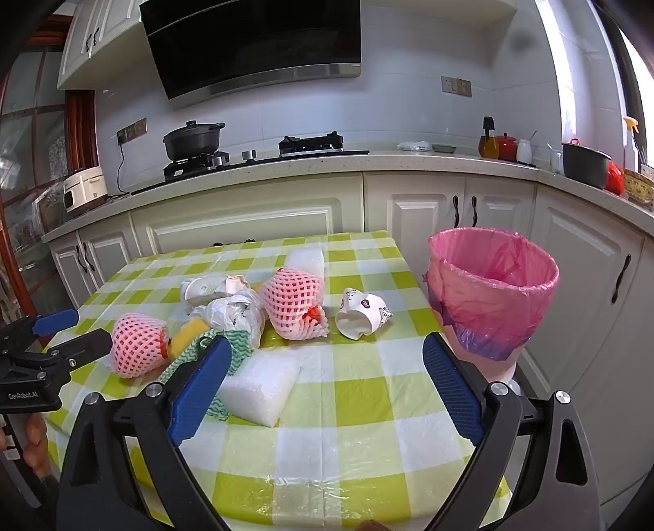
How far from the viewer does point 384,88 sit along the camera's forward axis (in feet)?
3.047

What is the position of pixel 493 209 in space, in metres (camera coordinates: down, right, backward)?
(-0.187, 0.503, -0.634)

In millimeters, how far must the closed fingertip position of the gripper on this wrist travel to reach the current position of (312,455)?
140

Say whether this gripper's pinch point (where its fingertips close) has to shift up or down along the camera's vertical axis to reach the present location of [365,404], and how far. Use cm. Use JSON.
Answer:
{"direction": "down", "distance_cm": 9.9}

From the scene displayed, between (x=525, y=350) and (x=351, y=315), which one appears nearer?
(x=351, y=315)

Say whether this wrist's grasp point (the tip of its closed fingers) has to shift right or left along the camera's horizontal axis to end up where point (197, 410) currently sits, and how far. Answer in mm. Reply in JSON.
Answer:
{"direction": "left", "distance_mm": 49}

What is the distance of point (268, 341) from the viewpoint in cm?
31.9

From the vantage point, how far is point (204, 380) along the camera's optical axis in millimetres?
81

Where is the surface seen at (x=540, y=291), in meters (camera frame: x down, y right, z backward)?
(0.028, 0.274, -0.241)

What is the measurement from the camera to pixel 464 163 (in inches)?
21.61

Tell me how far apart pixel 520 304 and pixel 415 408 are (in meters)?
0.186

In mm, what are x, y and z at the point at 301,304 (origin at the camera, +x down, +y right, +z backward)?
(39, -31, -287)

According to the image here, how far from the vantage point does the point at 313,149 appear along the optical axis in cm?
75.6

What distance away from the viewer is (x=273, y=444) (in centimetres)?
19.2

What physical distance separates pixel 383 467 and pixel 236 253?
55.9 cm

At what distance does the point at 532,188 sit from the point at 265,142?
1.119m

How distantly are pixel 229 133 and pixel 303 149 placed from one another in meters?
0.547

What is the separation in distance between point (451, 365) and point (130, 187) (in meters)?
1.668

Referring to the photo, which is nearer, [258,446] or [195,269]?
[258,446]

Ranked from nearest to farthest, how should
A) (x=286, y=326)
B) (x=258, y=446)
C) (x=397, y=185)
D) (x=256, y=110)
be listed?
(x=258, y=446) < (x=286, y=326) < (x=397, y=185) < (x=256, y=110)

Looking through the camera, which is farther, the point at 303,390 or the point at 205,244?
the point at 205,244

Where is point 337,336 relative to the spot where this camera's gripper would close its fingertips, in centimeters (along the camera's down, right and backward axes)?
(5.0, 1.1, -19.1)

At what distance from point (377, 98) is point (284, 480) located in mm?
1289

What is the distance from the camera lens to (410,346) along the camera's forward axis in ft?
0.957

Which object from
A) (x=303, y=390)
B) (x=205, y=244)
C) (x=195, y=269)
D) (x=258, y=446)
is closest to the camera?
(x=258, y=446)

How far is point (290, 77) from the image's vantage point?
33.78 inches

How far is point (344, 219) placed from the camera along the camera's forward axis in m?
0.658
